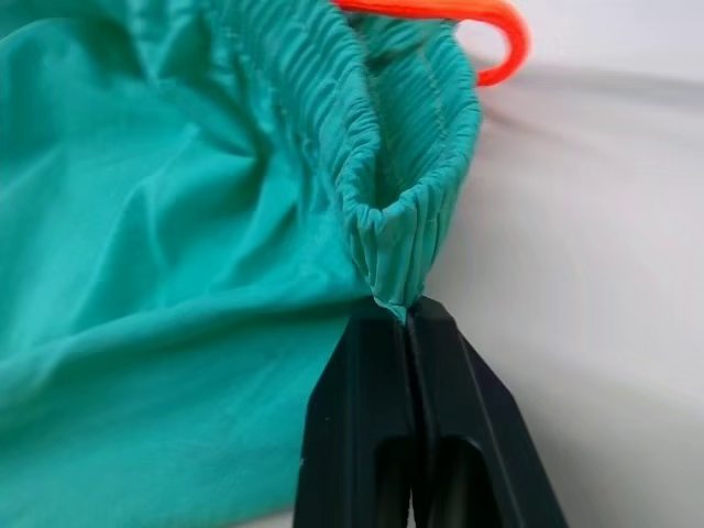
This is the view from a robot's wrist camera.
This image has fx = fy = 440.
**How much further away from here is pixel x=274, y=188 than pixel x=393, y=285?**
0.045m

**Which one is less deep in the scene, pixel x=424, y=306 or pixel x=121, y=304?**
pixel x=424, y=306

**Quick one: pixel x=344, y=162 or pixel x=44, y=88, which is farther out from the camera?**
pixel x=44, y=88

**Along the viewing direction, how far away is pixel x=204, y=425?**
0.094m

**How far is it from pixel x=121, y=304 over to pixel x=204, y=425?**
0.042m

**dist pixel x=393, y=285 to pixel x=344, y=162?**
0.029m

